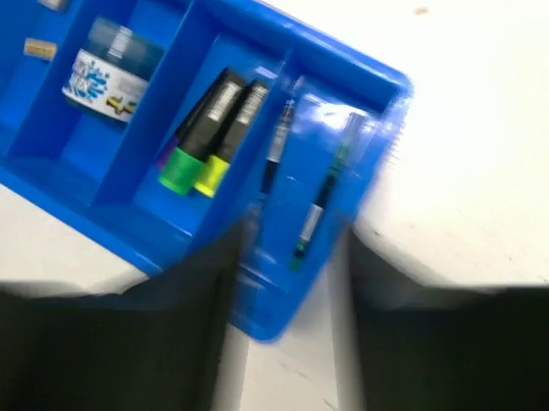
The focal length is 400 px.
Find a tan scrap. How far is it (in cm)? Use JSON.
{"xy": [41, 49], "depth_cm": 34.6}
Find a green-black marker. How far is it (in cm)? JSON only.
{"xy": [198, 141], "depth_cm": 32.1}
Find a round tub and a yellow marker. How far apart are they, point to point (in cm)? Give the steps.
Round tub: at (111, 80), depth ≈ 29.6 cm
Yellow marker: at (233, 136), depth ≈ 33.2 cm
Offset in the image plane ≈ 9.3 cm
Depth offset = 33.2 - 29.6 = 3.6 cm
Distance = √(offset in the image plane² + depth offset²) = √(9.3² + 3.6²) = 10.0 cm
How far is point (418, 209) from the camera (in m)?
0.33
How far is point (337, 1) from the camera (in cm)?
34.1
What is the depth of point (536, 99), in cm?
32.3
